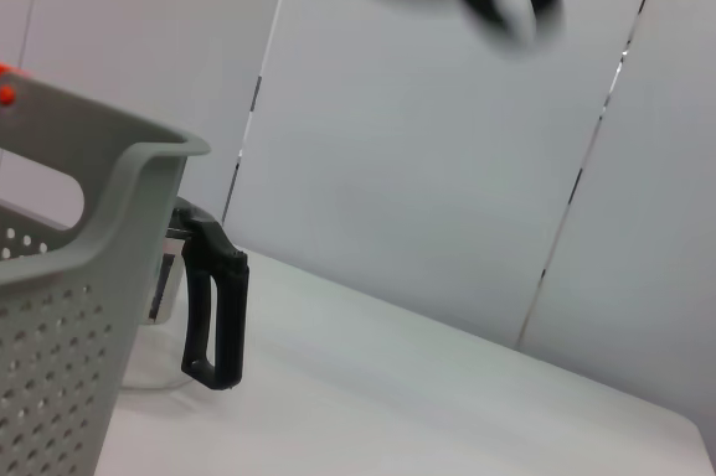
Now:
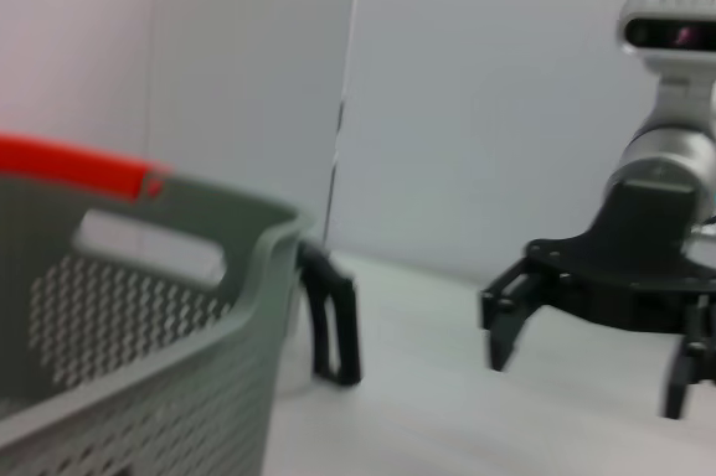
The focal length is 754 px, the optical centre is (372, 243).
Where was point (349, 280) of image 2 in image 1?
[241, 256]
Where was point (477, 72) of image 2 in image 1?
[408, 73]
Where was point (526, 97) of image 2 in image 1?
[457, 106]
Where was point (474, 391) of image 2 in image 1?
[369, 410]
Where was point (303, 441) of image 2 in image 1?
[158, 448]
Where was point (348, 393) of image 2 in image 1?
[222, 397]
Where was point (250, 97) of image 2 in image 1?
[153, 51]
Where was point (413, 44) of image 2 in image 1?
[345, 32]
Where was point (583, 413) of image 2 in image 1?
[486, 446]
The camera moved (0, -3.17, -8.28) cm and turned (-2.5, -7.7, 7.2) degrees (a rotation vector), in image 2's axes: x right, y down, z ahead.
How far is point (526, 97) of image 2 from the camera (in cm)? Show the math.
Match in image 1: (457, 106)
Lens distortion: small
Corrected for the turn = (457, 106) rotated by (2.5, 7.7, -7.2) degrees = (542, 52)
Disparity in y = 52 − 97 = -45 px
Pixels from centre = 52 − 243 = -191 px
Depth = (focal length × move down − pixels from centre × move ahead) / disparity = (754 × (-3.17) − (-191) × (-8.28)) / (-45) = (-2390.18 − 1581.48) / (-45) = -3971.66 / (-45) = 88.3 cm
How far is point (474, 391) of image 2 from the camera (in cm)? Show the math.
Match in image 1: (369, 410)
Lens distortion: small
Corrected for the turn = (369, 410) rotated by (2.5, 7.7, -7.2) degrees = (489, 370)
Disparity in y = 370 − 391 = -21 px
Pixels from centre = 370 − 243 = 127 px
Depth = (focal length × move down − pixels from centre × move ahead) / disparity = (754 × (-3.17) − 127 × (-8.28)) / (-21) = (-2390.18 − (-1051.56)) / (-21) = -1338.62 / (-21) = 63.7 cm
